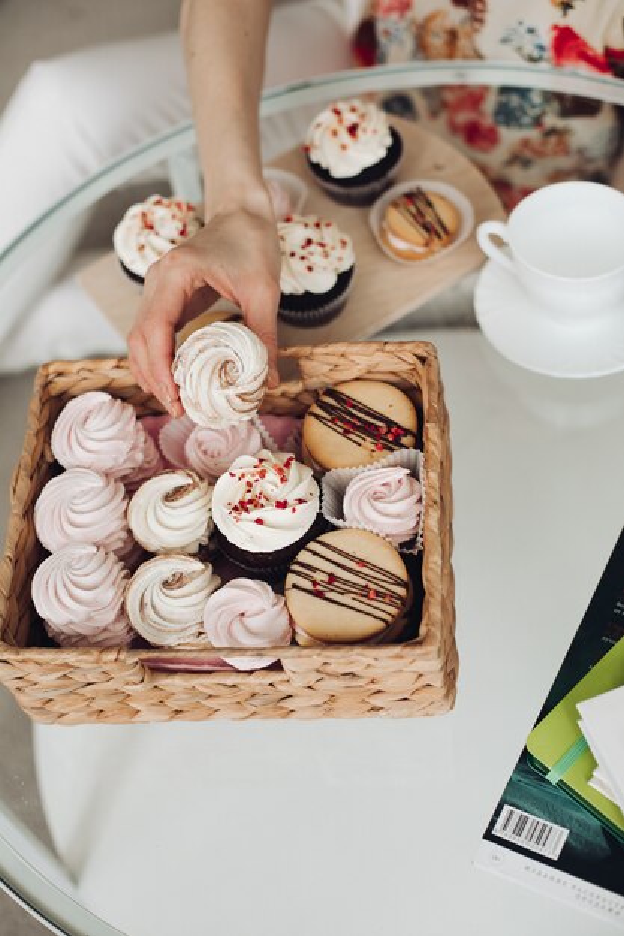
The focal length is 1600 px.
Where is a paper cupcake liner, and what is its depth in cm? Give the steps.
Position in the image: (347, 474)
Edge pixels: (322, 495), (425, 494)
Apparent size = √((425 - 322)² + (495 - 494)²) = 103 px
Actual size ≈ 6.5 cm
Depth = focal length × actual size / apparent size = 1600 × 6.5 / 103 = 101.0 cm
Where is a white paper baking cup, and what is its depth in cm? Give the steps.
Position in the image: (427, 187)
Edge pixels: (368, 220), (473, 213)
Apparent size = √((473 - 368)² + (220 - 213)²) = 105 px
Actual size ≈ 8.0 cm
Depth = focal length × actual size / apparent size = 1600 × 8.0 / 105 = 121.9 cm
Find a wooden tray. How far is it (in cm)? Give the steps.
Position in the image: (373, 266)
Edge pixels: (106, 314), (502, 207)
Apparent size = √((502 - 106)² + (314 - 207)²) = 410 px
Actual size ≈ 31.2 cm
Depth = focal length × actual size / apparent size = 1600 × 31.2 / 410 = 121.8 cm
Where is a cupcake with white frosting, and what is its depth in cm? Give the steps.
Position in the image: (265, 510)
Edge pixels: (250, 568), (282, 452)
Apparent size = √((282 - 250)² + (568 - 452)²) = 120 px
Actual size ≈ 7.4 cm
Depth = focal length × actual size / apparent size = 1600 × 7.4 / 120 = 98.7 cm
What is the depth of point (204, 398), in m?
0.988
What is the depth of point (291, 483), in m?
0.982
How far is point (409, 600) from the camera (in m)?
0.951
